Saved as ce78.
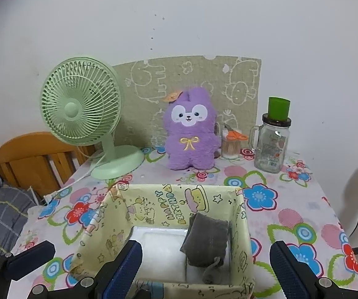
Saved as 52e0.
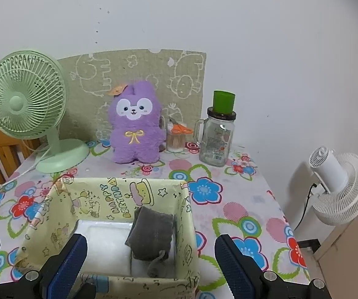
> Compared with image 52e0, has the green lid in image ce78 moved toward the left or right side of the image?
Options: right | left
right
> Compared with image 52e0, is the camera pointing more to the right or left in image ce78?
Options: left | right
left
